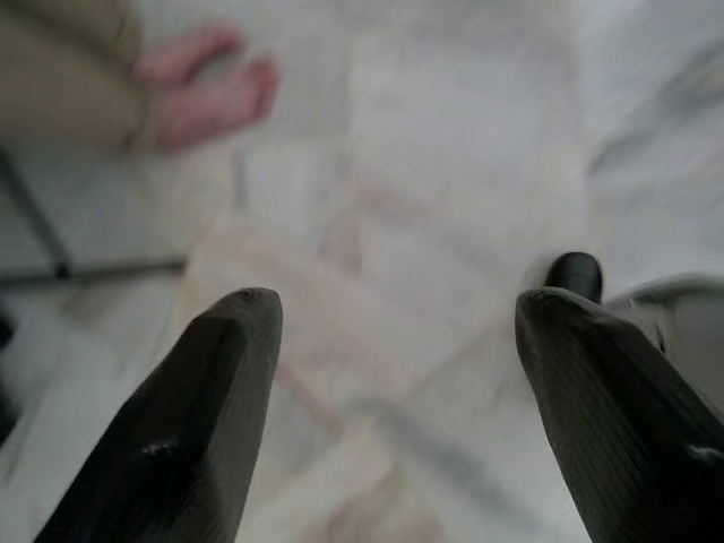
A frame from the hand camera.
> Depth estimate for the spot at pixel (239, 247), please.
Depth: 77.7 centimeters.
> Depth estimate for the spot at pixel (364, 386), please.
Depth: 68.6 centimeters.
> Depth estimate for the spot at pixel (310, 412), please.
Depth: 70.6 centimeters.
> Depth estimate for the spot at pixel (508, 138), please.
Depth: 65.6 centimeters.
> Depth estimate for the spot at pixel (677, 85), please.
Depth: 61.5 centimeters.
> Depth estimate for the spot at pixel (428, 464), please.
Depth: 65.3 centimeters.
